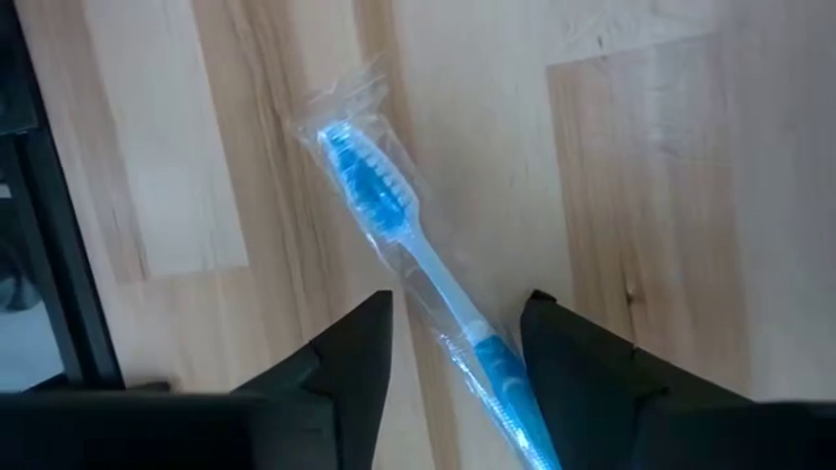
How much further along its pointing direction must the tool tip go to reach the level of the blue toothbrush? A rough figure will do.
Answer: About 6 mm along the axis.
The blue toothbrush - up or down from the gripper axis in the wrist image?
Answer: Nudge it up.
Sideways move to line up with the blue toothbrush, please. A rough figure will do.
Answer: About 20 mm left.
